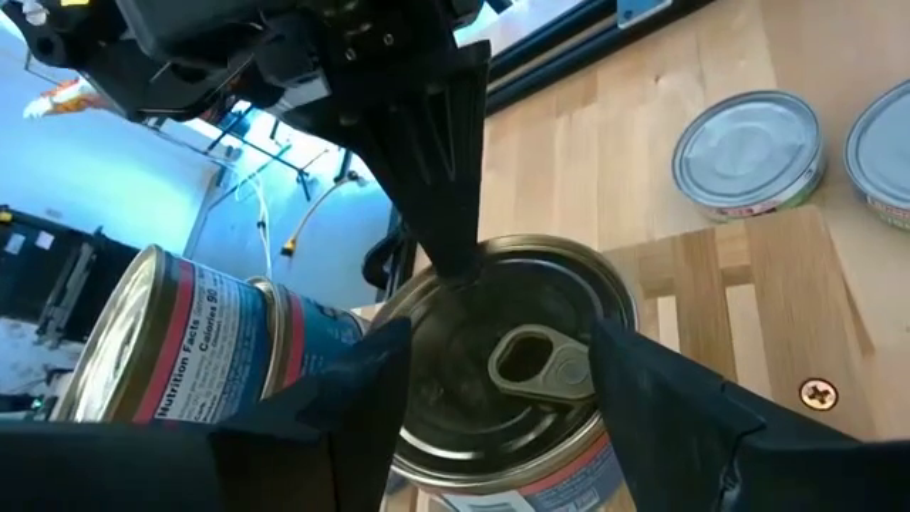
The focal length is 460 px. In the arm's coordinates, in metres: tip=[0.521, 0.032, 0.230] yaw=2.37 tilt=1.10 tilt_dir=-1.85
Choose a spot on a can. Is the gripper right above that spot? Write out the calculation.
Can: at (750, 162)
Where the gripper would land: (565, 368)
Error right in the picture ~ 0.051 m
Error up in the picture ~ 0.167 m
Picture right, in the arm's axes = (cos(yaw), sin(yaw)) = (cos(2.37), sin(2.37)) = (-0.717, 0.697)
Picture up, in the arm's axes = (-sin(yaw), cos(yaw)) = (-0.697, -0.717)
Move = error right * picture right + error up * picture up = 0.051 * (-0.717, 0.697) + 0.167 * (-0.697, -0.717) = (-0.153, -0.084) m
Goal = tip + move = (0.521, 0.032) + (-0.153, -0.084) = (0.368, -0.052) m
Length of the move = sqrt((-0.153)**2 + (-0.084)**2) = 0.175 m
Lined up (within 0.02 m)? 0.175 >= 0.02, so no
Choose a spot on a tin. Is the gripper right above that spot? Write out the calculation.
Tin: at (876, 157)
Where the gripper would land: (565, 368)
Error right in the picture ~ 0.104 m
Error up in the picture ~ 0.136 m
Picture right, in the arm's axes = (cos(yaw), sin(yaw)) = (cos(2.37), sin(2.37)) = (-0.717, 0.697)
Picture up, in the arm's axes = (-sin(yaw), cos(yaw)) = (-0.697, -0.717)
Move = error right * picture right + error up * picture up = 0.104 * (-0.717, 0.697) + 0.136 * (-0.697, -0.717) = (-0.169, -0.025) m
Goal = tip + move = (0.521, 0.032) + (-0.169, -0.025) = (0.352, 0.007) m
Length of the move = sqrt((-0.169)**2 + (-0.025)**2) = 0.171 m
Lined up (within 0.02 m)? 0.171 >= 0.02, so no
